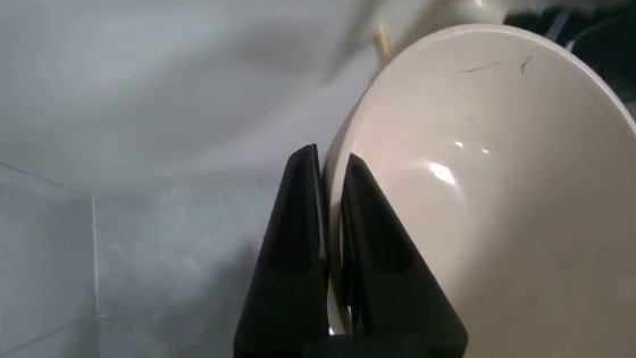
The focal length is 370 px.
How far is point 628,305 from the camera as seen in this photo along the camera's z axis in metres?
0.145

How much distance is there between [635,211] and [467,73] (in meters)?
0.086

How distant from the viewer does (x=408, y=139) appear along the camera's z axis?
0.520 feet

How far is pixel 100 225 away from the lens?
736 millimetres

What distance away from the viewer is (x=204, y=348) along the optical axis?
768 mm

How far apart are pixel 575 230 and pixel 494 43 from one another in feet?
0.293

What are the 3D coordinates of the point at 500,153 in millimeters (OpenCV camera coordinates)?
(83, -11, 172)

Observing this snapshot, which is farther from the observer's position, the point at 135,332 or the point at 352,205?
the point at 135,332

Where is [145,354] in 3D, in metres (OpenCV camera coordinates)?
(-0.356, 0.362, 0.742)

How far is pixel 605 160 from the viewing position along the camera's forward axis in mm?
157

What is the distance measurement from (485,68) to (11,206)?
1.936 feet

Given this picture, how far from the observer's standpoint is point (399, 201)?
16.3 cm

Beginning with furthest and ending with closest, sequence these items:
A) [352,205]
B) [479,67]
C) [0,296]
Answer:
[0,296] → [479,67] → [352,205]

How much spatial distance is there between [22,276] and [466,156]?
585 millimetres

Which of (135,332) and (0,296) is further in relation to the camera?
(135,332)

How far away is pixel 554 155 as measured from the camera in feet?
0.547

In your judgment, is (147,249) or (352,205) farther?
(147,249)

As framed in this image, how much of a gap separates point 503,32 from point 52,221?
0.673 metres

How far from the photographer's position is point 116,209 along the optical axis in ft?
2.448

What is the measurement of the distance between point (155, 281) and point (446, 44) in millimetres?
782

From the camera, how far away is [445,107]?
156 millimetres

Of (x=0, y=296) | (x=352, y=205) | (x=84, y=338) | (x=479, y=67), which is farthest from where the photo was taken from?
(x=84, y=338)

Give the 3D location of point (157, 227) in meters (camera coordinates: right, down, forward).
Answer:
(-0.339, 0.103, 0.761)
